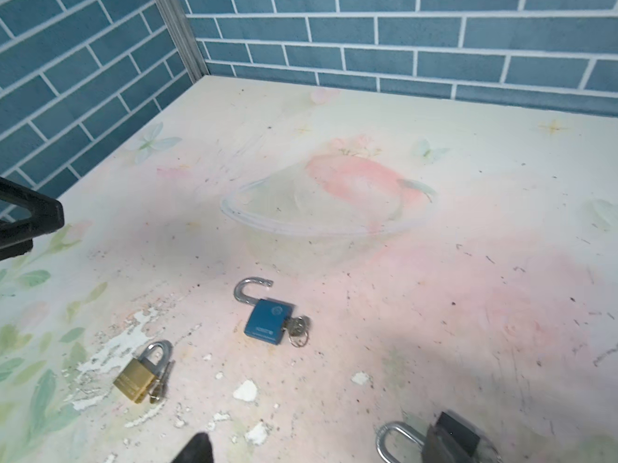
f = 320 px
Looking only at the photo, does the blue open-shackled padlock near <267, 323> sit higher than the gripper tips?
Yes.

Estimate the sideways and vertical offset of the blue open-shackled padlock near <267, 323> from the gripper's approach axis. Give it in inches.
Go 1.6 inches to the left and 3.6 inches down.

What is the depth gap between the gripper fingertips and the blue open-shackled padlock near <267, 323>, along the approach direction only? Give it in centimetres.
18.1 centimetres.

